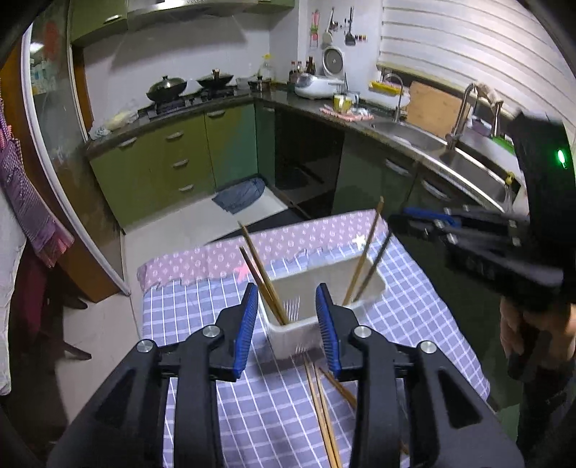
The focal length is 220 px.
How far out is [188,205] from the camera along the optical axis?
173.0 cm

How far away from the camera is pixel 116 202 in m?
1.278

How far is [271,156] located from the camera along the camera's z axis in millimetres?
1605

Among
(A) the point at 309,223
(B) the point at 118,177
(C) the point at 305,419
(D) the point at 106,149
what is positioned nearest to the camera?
(C) the point at 305,419

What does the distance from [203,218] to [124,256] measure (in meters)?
0.698

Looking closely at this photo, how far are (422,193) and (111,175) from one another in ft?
5.869

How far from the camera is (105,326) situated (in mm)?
948

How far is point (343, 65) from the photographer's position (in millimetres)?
1171

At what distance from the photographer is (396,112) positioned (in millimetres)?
1024

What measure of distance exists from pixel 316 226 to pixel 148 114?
159.5 cm

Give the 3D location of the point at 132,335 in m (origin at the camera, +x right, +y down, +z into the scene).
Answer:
(-0.878, 0.570, 0.948)

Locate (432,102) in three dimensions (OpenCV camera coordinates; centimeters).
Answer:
(83.9, -76.1, 88.6)

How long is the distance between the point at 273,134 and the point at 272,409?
1.540 metres

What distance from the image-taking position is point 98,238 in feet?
3.091

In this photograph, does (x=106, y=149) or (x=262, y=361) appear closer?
(x=262, y=361)

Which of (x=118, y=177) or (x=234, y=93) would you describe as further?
(x=234, y=93)

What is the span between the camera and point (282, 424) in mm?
240

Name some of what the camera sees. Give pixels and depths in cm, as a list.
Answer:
- white utensil basket (374, 280): 25.5 cm
- checked tablecloth (425, 313): 36.3 cm
